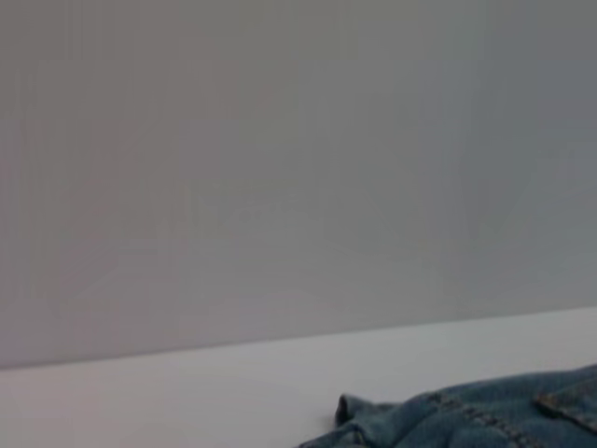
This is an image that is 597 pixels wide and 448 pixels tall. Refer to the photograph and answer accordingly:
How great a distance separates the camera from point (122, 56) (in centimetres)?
31.8

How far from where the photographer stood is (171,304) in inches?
14.95

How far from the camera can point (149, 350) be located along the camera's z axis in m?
0.389

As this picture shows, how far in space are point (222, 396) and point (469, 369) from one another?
0.170m

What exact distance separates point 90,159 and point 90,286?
8.2 cm

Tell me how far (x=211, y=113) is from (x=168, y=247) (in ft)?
0.297

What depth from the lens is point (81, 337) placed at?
37.3 cm

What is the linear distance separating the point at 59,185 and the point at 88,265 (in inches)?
2.11

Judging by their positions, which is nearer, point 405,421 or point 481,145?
point 405,421

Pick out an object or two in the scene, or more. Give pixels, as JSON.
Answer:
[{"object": "shorts", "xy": [465, 420]}]

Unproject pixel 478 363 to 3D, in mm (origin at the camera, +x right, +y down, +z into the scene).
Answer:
(130, 96, 401)

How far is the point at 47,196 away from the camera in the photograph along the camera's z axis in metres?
0.336

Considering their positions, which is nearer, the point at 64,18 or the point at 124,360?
the point at 64,18

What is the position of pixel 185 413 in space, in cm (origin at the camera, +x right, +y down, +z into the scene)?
(-6.4, 11.2, 34.1)

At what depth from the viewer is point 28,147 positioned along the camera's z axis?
32.4 cm

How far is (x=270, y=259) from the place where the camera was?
386mm

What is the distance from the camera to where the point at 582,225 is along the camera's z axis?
0.437 meters
